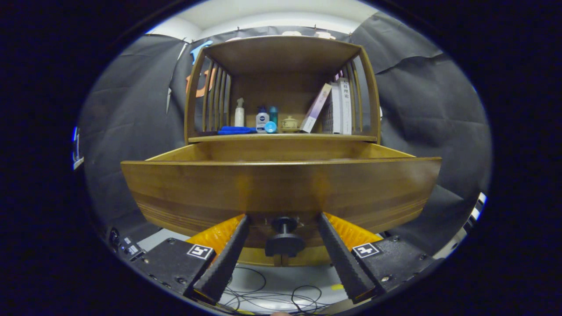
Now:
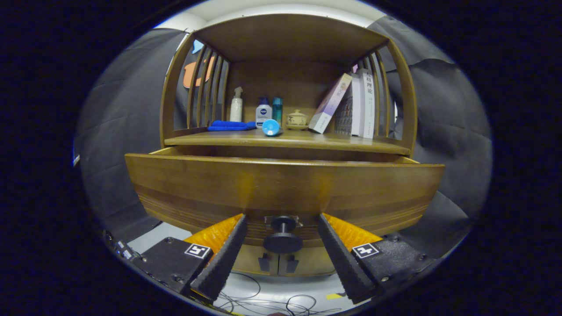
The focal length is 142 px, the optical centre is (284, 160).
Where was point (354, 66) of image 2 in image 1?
[336, 75]
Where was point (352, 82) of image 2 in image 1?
[332, 90]
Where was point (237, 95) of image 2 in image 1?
[239, 105]
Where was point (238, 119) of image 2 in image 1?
[241, 125]
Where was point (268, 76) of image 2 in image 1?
[264, 88]
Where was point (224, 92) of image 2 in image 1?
[228, 102]
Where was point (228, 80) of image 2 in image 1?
[231, 92]
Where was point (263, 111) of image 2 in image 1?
[262, 118]
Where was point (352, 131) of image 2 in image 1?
[334, 130]
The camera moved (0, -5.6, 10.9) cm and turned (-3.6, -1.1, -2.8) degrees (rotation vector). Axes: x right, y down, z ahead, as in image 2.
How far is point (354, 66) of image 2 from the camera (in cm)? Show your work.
Match in image 1: (336, 75)
Lens distortion: too large to triangulate
Depth ≈ 42.7 cm
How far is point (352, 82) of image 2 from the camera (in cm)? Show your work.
Match in image 1: (332, 90)
Lens distortion: too large to triangulate
Depth ≈ 35.0 cm
